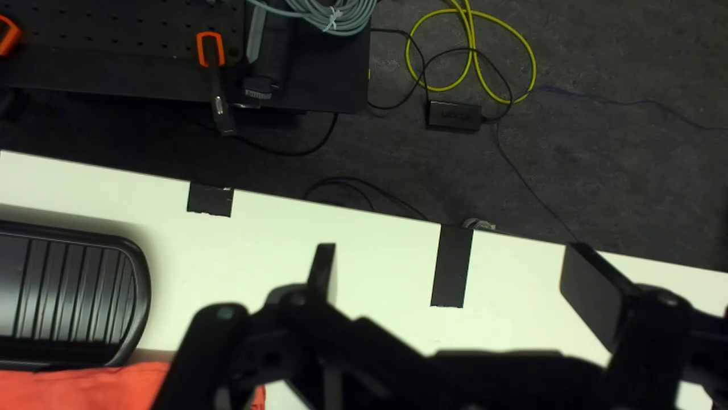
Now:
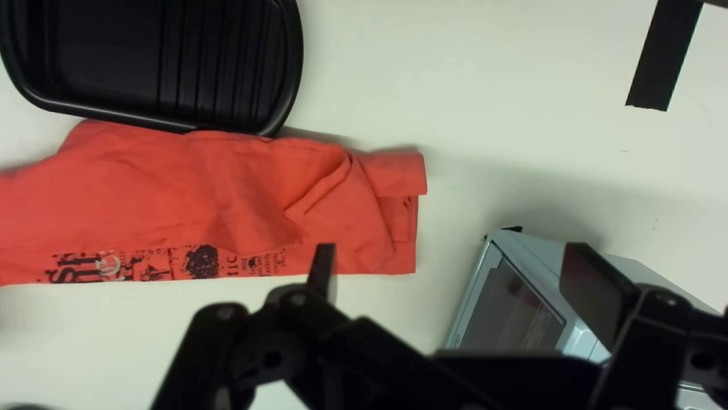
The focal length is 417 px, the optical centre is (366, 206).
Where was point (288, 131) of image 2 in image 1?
[141, 353]
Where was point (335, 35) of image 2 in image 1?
[185, 269]
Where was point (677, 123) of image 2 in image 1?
[474, 316]
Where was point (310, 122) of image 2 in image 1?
[162, 342]
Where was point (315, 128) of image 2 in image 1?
[167, 347]
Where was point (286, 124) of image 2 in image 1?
[139, 346]
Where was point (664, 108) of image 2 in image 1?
[461, 305]
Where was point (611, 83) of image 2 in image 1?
[417, 291]
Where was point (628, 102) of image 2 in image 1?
[431, 304]
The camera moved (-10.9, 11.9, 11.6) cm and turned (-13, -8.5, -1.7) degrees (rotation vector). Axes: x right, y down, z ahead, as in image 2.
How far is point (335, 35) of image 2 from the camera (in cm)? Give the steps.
In image 1: (185, 269)
Lens distortion: small
Without the rotation = (185, 269) rotated by (13, 8.5, 1.7) degrees = (255, 169)
Shift in y = 169 - 35 = 134 px
Pixels from centre = 169 - 206 = -37 px
Depth = (focal length × move down - pixels from centre × move ahead) / shift = (417 × 11.9 - (-37) × 11.6) / 134 = (4962.3 - (-429.2)) / 134 = 5391.5 / 134 = 40.2 cm
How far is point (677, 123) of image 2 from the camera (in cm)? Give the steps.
In image 1: (474, 316)
Lens distortion: small
Without the rotation = (474, 316) rotated by (13, 8.5, 1.7) degrees = (536, 226)
Shift in x = 536 - 677 = -141 px
Pixels from centre = 536 - 366 = 170 px
Depth = (focal length × move right - pixels from centre × move ahead) / shift = (417 × (-10.9) - 170 × 11.6) / (-141) = (-4545.3 - 1972) / (-141) = -6517.3 / (-141) = 46.2 cm
